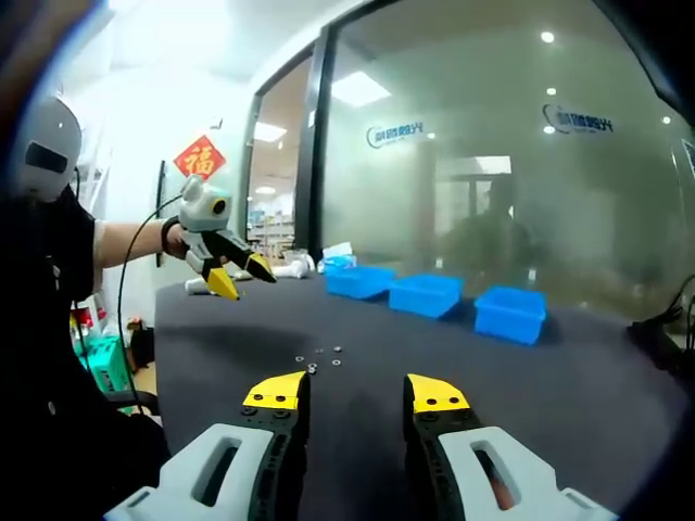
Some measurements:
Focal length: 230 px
Question: Quick one: point (494, 341) nearer the lens than point (362, 153)? Reply YES or NO.
Answer: YES.

Question: Quick one: point (517, 312) nearer the lens than point (441, 208)? Reply YES or NO.
Answer: YES.

Question: Quick one: point (471, 386) nearer the lens than point (353, 278)? Reply YES or NO.
Answer: YES.

Question: Give the depth of point (196, 149) relative to the camera. In cm, please. Roughly is fine.
Answer: 128 centimeters.

Question: How far does point (471, 386) sit from point (196, 149) (cm)? Roughly is fine.
Answer: 205 centimeters.

